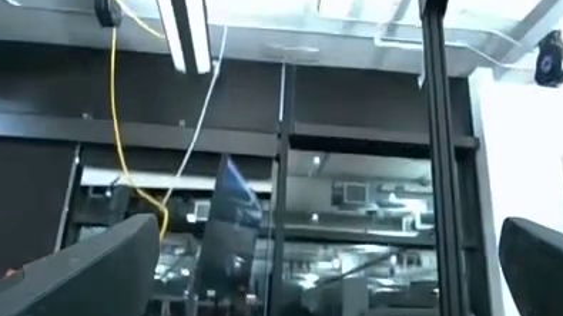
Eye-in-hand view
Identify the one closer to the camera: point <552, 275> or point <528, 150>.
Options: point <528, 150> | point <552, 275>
point <552, 275>
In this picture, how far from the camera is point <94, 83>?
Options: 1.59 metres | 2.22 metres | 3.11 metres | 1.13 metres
2.22 metres
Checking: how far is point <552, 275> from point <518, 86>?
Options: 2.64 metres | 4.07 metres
2.64 metres
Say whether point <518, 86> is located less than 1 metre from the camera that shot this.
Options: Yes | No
No
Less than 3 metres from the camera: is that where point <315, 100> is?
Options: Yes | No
Yes
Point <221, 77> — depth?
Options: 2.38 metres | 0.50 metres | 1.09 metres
2.38 metres
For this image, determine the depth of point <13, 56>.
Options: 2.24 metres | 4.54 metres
2.24 metres
